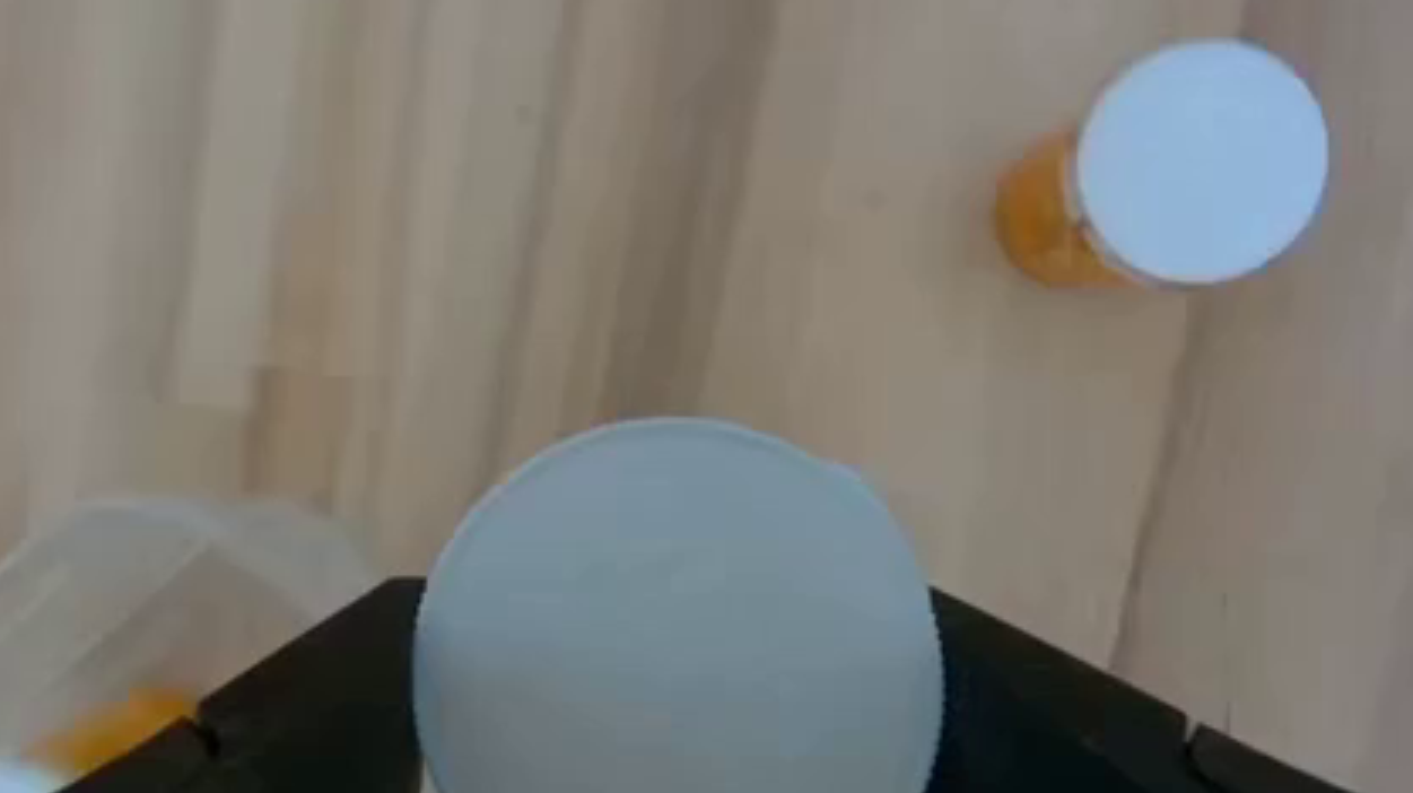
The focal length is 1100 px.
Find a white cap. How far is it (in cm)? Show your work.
Location: (1207, 144)
Endpoints: (1075, 162), (1326, 162)
Apparent size = 1326 - 1075 = 251 px
Actual size ≈ 4.5 cm
Distance = focal length * actual size / apparent size = 1100 * 4.5 / 251 = 19.7 cm
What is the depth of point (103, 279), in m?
0.286
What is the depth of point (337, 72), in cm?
27.8
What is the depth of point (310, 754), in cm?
7.2
